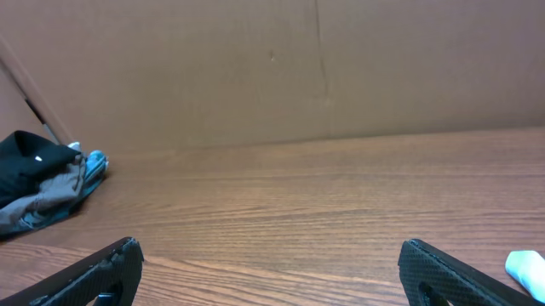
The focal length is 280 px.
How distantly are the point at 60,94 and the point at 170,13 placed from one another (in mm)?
467

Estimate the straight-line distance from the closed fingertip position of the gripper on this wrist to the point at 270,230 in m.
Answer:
0.31

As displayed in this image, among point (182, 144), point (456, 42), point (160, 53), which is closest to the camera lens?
point (456, 42)

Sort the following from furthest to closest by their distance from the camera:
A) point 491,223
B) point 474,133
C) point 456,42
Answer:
point 474,133, point 456,42, point 491,223

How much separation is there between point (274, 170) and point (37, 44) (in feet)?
2.31

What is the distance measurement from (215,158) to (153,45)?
0.961ft

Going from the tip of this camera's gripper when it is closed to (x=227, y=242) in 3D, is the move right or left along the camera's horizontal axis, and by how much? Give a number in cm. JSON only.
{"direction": "left", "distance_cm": 5.9}

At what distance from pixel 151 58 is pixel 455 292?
0.71 m

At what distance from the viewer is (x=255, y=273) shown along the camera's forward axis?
32.8 centimetres

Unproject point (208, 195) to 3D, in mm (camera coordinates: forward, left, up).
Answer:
(517, 116, -81)

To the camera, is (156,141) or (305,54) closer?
(305,54)

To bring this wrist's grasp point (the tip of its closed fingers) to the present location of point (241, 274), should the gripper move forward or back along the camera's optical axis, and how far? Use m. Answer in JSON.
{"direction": "forward", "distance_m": 0.236}

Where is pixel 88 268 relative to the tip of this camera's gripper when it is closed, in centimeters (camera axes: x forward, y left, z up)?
(-2.6, 4.6, 0.6)

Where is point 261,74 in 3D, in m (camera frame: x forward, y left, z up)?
(0.598, 0.020, 0.168)

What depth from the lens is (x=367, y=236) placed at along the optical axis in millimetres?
345

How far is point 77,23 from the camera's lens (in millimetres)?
643

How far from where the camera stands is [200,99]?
2.193ft

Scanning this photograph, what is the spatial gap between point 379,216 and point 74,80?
820 millimetres

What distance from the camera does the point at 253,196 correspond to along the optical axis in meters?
0.48

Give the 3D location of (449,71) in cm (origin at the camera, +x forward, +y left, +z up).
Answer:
(51.1, -33.4, 14.9)

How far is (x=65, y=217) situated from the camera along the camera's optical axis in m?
0.54

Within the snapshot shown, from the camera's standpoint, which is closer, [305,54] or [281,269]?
[281,269]

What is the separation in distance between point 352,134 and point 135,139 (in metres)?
0.60

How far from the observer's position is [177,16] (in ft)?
1.89

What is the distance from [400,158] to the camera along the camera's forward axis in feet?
1.64

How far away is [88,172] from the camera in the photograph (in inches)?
24.70
